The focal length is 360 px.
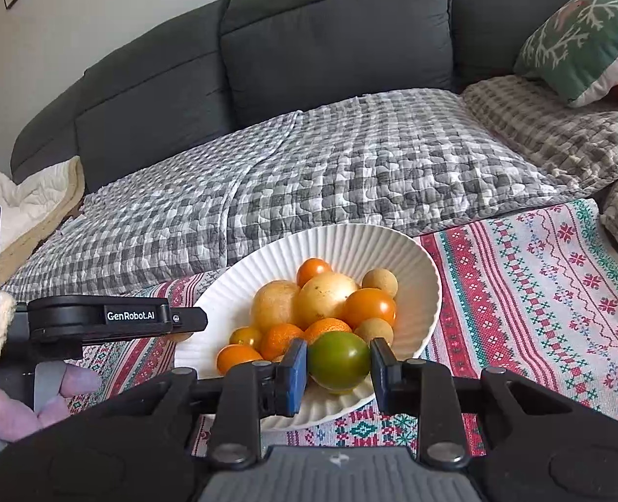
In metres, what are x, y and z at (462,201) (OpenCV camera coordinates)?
(0.147, -0.049, 0.329)

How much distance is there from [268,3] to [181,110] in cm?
36.9

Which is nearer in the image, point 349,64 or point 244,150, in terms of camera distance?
point 244,150

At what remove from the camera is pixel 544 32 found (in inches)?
15.64

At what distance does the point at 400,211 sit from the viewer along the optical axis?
355 mm

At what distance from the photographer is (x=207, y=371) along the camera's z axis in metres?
0.260

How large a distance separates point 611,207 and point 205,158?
716 mm

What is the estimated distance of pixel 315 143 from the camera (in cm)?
56.3

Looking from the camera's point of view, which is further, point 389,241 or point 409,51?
point 409,51

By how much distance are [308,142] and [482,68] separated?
0.456 m

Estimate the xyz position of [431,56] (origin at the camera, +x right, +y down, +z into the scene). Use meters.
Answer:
(0.263, -0.436, 0.693)

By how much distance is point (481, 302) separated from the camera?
10.00 inches

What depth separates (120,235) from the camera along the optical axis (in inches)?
19.61

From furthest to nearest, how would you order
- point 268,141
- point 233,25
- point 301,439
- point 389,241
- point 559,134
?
point 233,25 → point 268,141 → point 559,134 → point 389,241 → point 301,439

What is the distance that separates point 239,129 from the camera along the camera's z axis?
923mm

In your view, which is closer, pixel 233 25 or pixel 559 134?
pixel 559 134

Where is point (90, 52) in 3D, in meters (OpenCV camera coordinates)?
(-0.861, -0.769, 1.067)

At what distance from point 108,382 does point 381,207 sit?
339 millimetres

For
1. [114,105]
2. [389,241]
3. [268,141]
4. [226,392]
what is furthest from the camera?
[114,105]

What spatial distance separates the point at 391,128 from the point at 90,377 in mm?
488

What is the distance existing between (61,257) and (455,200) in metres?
0.642

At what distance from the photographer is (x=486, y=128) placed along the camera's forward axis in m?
0.514

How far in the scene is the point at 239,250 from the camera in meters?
0.417
